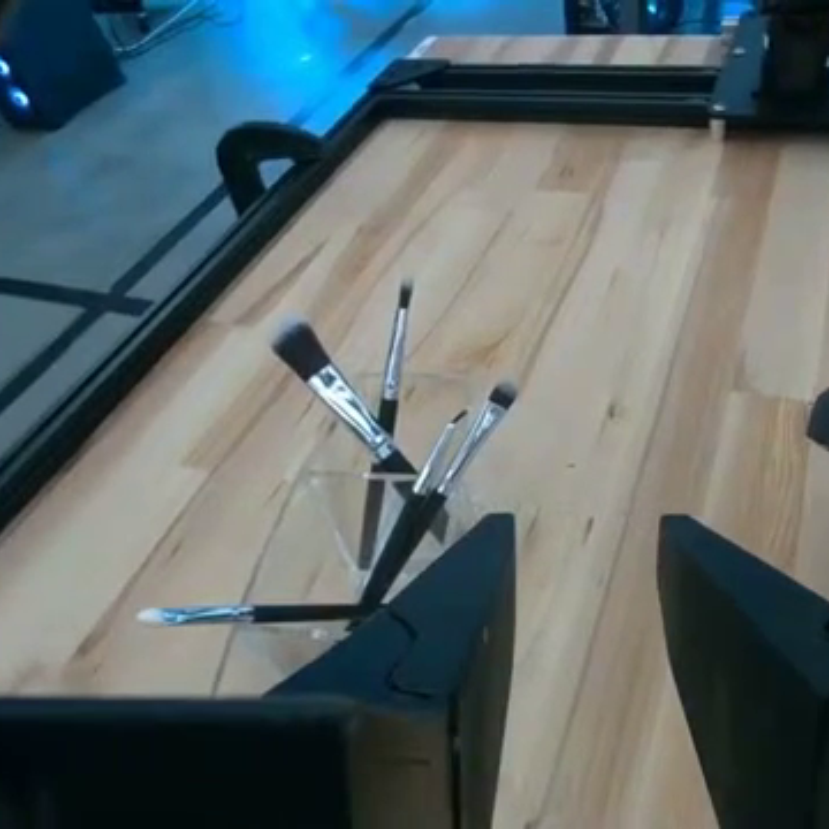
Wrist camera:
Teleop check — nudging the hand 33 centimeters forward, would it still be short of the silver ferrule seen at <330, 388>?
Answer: no
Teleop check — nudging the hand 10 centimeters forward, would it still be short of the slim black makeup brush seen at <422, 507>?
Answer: yes
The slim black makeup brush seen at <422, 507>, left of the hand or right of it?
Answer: left
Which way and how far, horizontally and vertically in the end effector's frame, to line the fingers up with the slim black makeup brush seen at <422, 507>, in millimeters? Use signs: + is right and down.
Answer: (-50, 75)
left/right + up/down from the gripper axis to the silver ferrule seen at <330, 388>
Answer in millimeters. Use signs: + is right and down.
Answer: (-92, 38)
